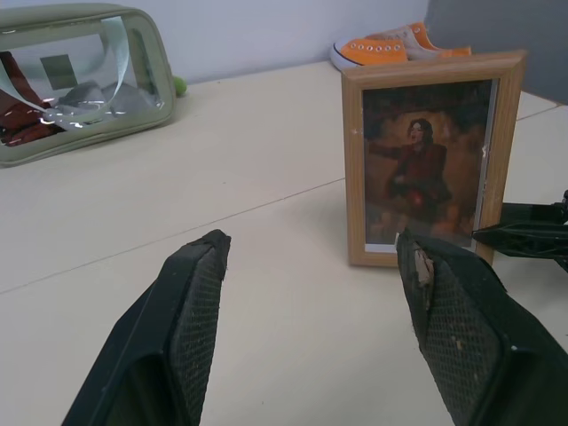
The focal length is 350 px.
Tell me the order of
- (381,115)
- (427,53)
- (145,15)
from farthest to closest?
(427,53)
(145,15)
(381,115)

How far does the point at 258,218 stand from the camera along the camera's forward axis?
0.346 meters

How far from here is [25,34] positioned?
38.9 centimetres

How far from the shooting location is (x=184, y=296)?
0.220 feet

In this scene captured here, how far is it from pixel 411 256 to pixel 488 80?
18.0cm

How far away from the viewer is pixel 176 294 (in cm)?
6.7

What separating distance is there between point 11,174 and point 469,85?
18.94 inches

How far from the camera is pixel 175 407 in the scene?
6.3cm

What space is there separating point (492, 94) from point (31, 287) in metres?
0.362

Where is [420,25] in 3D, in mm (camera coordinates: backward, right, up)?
(-692, 272, 379)

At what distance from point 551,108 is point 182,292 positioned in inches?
27.16

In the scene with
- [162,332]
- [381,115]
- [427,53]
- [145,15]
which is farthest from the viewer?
[427,53]

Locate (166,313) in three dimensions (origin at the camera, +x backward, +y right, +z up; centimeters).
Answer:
(-6.3, -2.1, -1.8)

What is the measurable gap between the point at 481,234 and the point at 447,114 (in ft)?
0.300

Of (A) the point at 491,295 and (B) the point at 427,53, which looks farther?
(B) the point at 427,53

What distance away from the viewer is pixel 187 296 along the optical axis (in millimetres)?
68

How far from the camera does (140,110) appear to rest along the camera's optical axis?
0.477 m

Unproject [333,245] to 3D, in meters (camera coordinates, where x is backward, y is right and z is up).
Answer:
(-0.318, 0.044, -0.028)

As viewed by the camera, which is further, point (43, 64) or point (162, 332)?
point (43, 64)

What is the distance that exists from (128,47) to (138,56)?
16mm

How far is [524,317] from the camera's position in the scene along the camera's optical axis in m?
0.061

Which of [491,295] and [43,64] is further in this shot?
[43,64]

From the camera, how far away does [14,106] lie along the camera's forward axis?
44.0 cm
